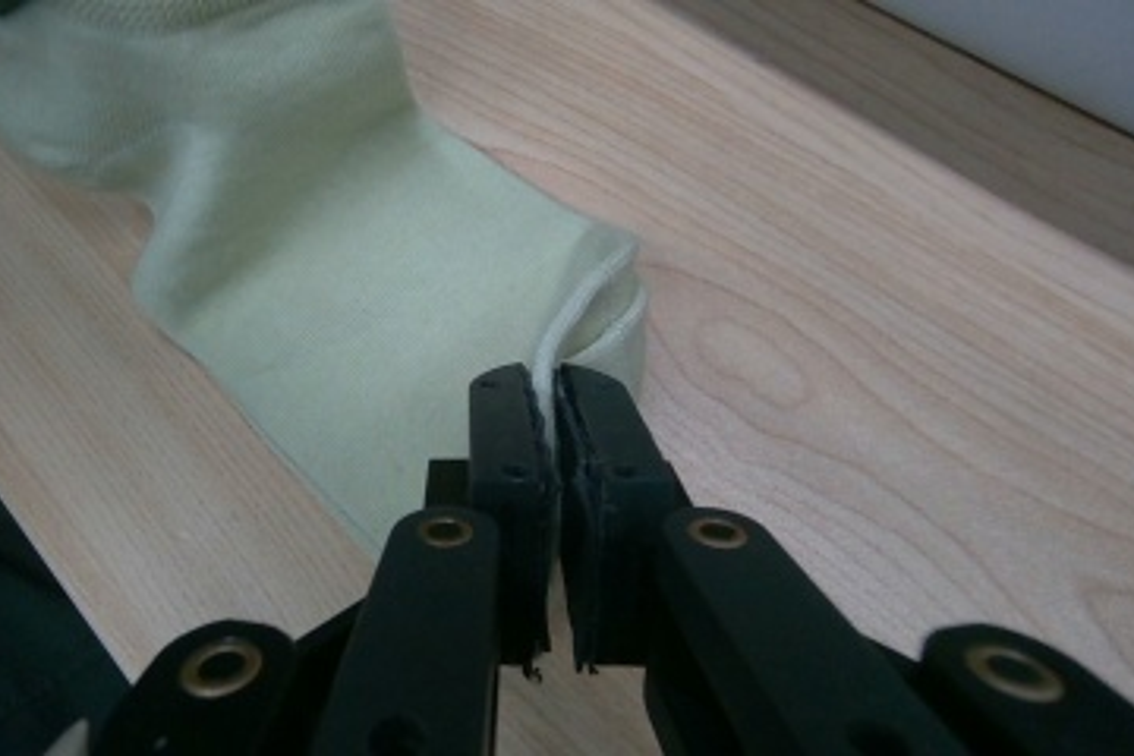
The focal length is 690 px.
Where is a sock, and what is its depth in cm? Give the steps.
Pixel: (338, 237)
Edges: (160, 327), (411, 97)
Apparent size = √((411 - 160)² + (327 - 97)²) = 340 px
Actual size ≈ 7.9 cm
Depth = focal length · actual size / apparent size = 690 · 7.9 / 340 = 16.0 cm
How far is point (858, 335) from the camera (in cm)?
13.4
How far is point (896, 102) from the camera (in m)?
0.147
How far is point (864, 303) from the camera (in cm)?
13.5
